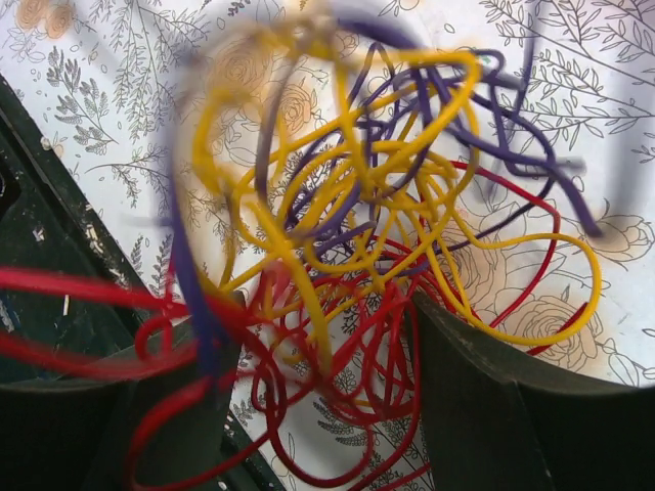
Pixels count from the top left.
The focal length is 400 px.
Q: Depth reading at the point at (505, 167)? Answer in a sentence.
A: The point at (505, 167) lies at roughly 5.9 inches from the camera.
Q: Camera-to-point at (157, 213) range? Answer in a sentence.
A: Along the camera's viewing axis, the point at (157, 213) is 8.4 inches out.
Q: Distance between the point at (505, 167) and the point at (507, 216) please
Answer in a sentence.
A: The point at (505, 167) and the point at (507, 216) are 0.7 inches apart.
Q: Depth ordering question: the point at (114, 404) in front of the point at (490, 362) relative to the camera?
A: Yes.
